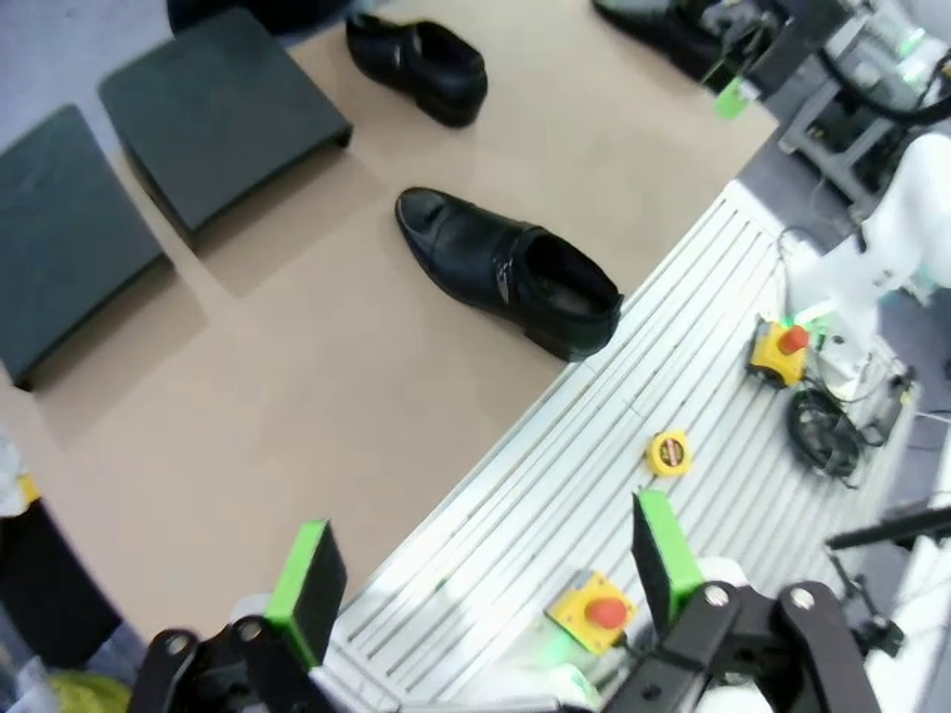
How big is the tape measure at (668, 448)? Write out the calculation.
Actual size ≈ 6.0 cm
Endpoints: (668, 431), (668, 476)
Size in pixels = 476 − 431 = 45 px
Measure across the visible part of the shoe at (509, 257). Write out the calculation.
Actual size ≈ 9.8 cm
Endpoints: (481, 308), (529, 224)
Size in pixels = √((529 − 481)² + (308 − 224)²) = 97 px
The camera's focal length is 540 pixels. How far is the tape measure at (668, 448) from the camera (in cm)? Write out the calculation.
Distance = focal length × actual size / size in pixels = 540 × 6.0 / 45 = 72.0 cm
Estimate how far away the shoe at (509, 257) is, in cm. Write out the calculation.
Distance = focal length × actual size / size in pixels = 540 × 9.8 / 97 = 54.6 cm
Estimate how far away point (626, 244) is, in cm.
64.2
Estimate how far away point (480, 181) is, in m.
0.63
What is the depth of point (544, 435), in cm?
68.7
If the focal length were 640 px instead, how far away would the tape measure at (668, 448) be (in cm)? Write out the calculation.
Distance = focal length × actual size / size in pixels = 640 × 6.0 / 45 = 85.3 cm
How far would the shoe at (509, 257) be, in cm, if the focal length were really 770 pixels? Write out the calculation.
Distance = focal length × actual size / size in pixels = 770 × 9.8 / 97 = 77.8 cm
